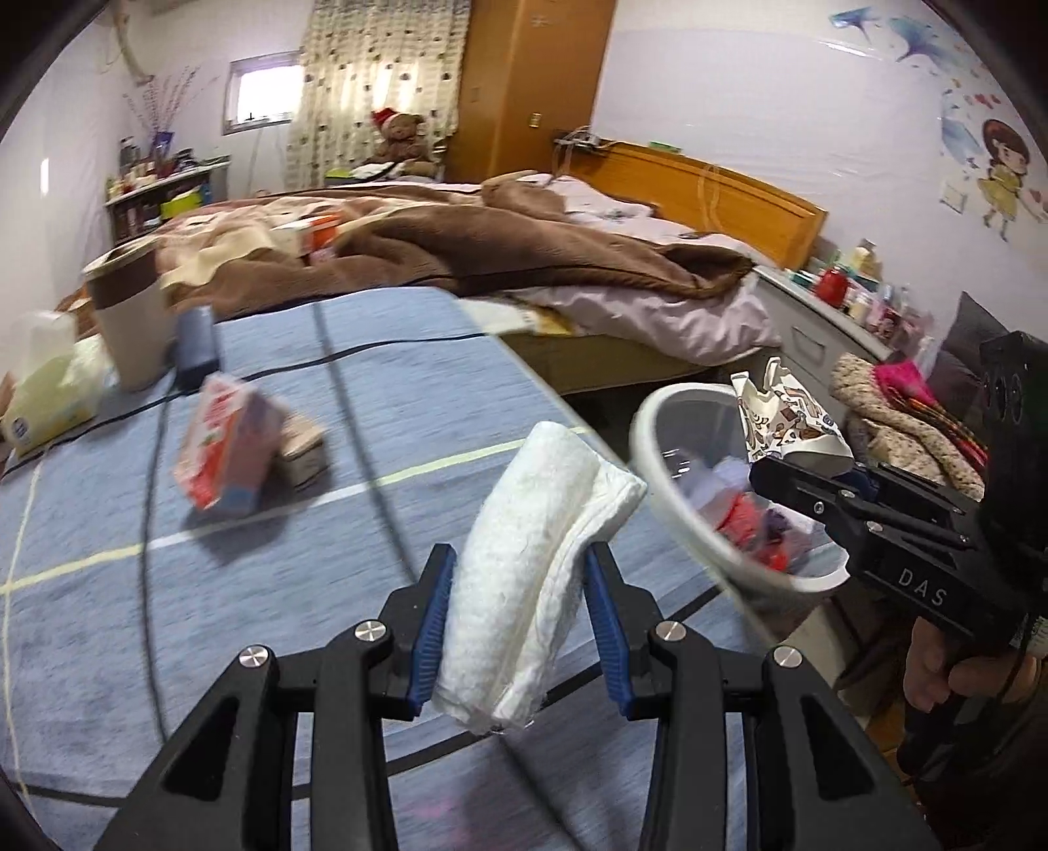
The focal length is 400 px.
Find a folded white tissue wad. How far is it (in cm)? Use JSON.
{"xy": [531, 563], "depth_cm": 10.2}
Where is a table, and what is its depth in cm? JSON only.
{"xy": [405, 406], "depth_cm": 28.5}
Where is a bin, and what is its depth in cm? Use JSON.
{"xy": [662, 498], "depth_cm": 25.3}
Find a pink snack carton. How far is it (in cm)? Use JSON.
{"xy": [228, 446], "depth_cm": 16.7}
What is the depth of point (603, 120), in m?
1.559
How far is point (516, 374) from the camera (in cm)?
34.0
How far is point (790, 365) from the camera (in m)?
0.783
